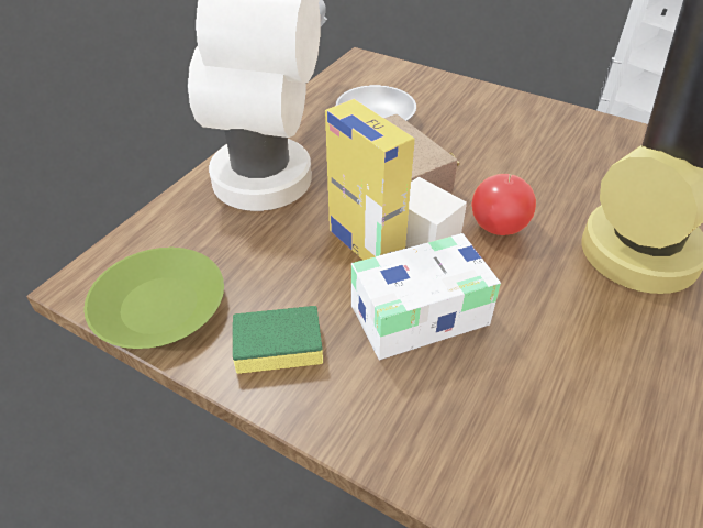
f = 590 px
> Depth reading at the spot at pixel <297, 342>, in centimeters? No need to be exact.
Somewhere near 60 cm.
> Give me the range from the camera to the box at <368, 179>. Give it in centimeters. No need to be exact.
63 cm, roughly.
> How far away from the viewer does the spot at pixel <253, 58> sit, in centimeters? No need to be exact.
Somewhere near 66 cm.
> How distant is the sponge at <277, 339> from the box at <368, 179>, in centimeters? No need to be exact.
Roughly 19 cm.
